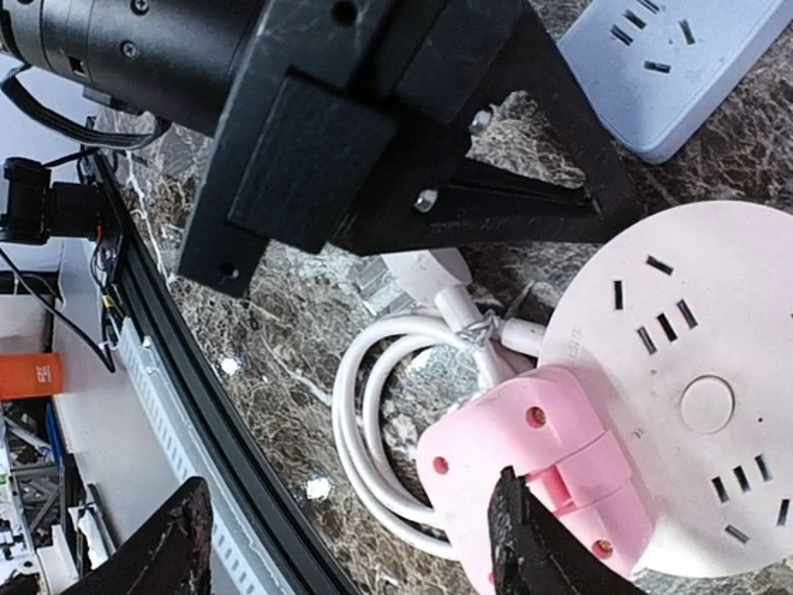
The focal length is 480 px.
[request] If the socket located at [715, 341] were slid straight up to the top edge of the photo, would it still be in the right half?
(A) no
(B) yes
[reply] (B)
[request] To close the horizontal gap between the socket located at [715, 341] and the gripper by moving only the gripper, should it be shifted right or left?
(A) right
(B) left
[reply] (A)
